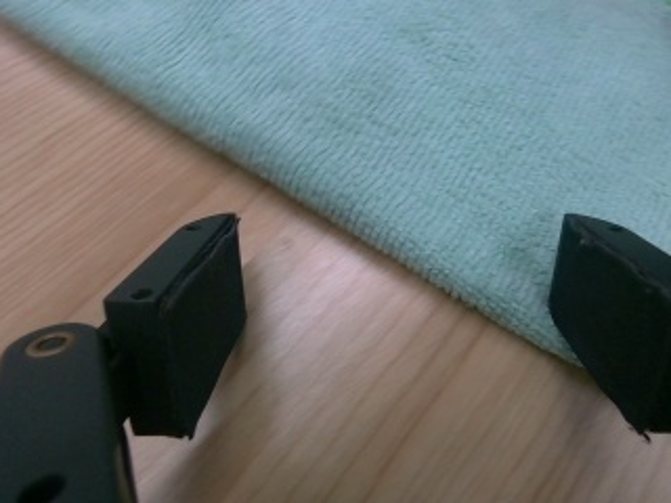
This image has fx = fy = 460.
Prompt: What's the length of the vector from the spot at (491, 392) to the spot at (477, 40)?
A) 34.9 centimeters
B) 9.4 centimeters
C) 22.6 centimeters
D) 14.6 centimeters
Response: B

Prompt: What's the length of the vector from the spot at (615, 277) to the spot at (231, 434)?
A) 7.9 centimeters
B) 5.2 centimeters
Response: A

Prompt: What's the length of the vector from the spot at (330, 61) to the spot at (279, 395)?
A) 4.5 centimeters
B) 28.8 centimeters
C) 8.3 centimeters
D) 15.5 centimeters
Response: C

Prompt: Find the distance between the spot at (615, 277) and the camera.
A) 7.1 centimeters
B) 13.4 centimeters
C) 3.8 centimeters
Response: A

Prompt: I want to know how far the spot at (330, 61) is from the camera.
A) 11.8 centimeters
B) 4.9 centimeters
C) 7.6 centimeters
Response: A

Prompt: How far does the camera sit from the spot at (632, 279)?
A) 14.8 centimeters
B) 3.1 centimeters
C) 6.8 centimeters
Response: C

Prompt: Taking the spot at (231, 434) as the closer one, how much farther is the spot at (477, 40)?
A) 2.9 centimeters
B) 1.6 centimeters
Response: A

